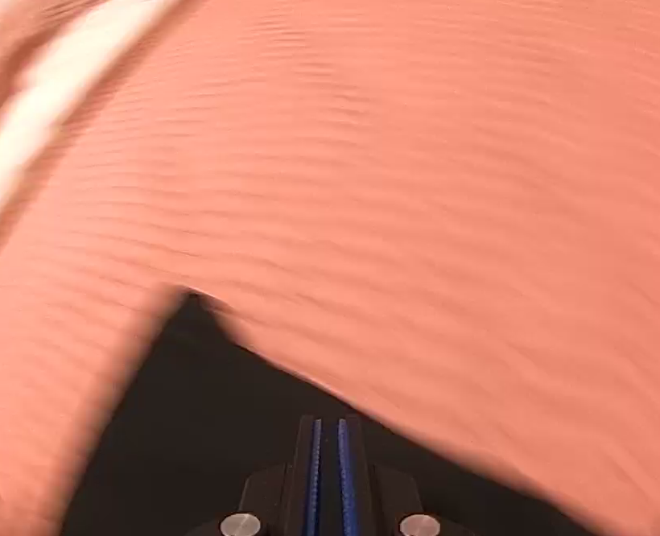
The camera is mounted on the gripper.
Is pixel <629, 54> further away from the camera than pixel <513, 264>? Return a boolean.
true
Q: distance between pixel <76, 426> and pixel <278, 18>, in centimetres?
approximately 52.5 cm
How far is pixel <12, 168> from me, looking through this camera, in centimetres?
approximately 59.6 cm
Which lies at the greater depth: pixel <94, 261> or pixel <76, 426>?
pixel <94, 261>
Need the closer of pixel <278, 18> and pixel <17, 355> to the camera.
pixel <17, 355>
